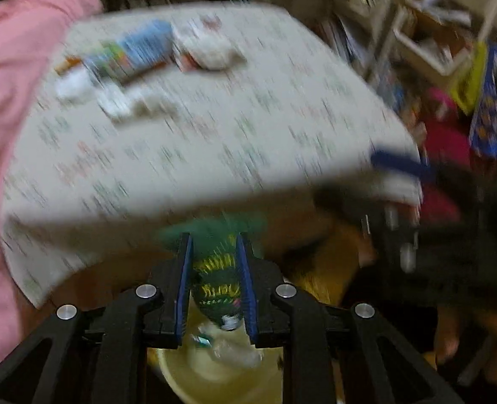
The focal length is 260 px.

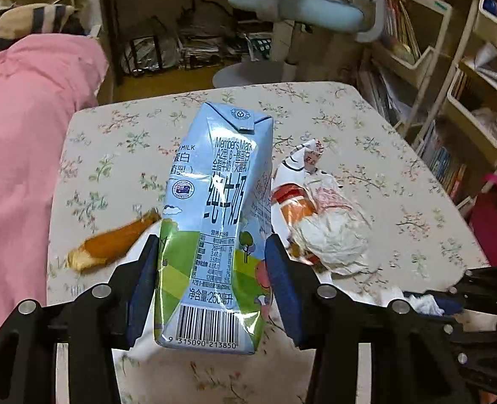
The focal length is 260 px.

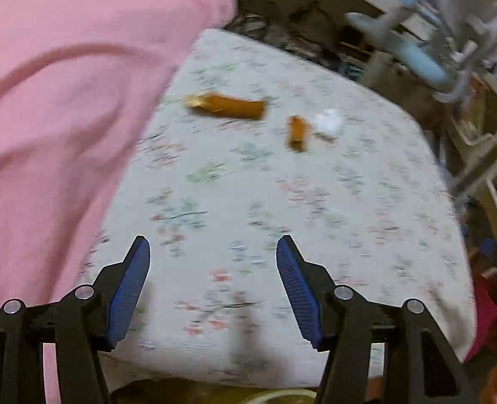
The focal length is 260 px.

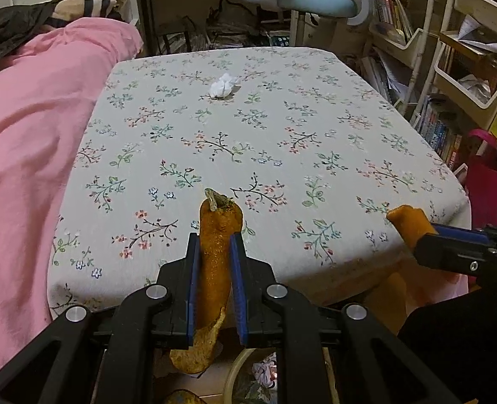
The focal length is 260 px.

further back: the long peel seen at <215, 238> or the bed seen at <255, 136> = bed
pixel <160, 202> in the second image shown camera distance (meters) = 0.252
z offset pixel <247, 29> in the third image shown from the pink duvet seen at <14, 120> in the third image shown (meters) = 1.139
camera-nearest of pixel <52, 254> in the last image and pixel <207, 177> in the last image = pixel <52, 254> in the last image
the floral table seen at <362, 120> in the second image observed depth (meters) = 0.396
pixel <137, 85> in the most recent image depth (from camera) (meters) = 0.396
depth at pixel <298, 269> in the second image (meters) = 0.096
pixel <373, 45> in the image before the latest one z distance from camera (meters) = 0.627
